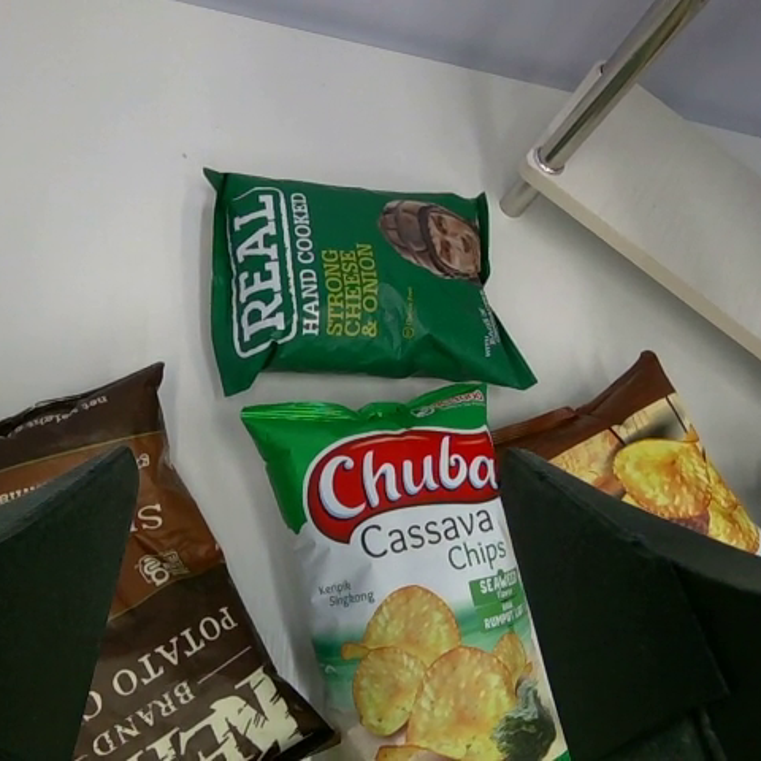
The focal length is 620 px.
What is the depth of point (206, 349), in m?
0.463
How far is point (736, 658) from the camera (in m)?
0.065
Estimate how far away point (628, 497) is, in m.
0.426
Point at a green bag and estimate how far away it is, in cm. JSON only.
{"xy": [336, 278], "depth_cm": 43.5}
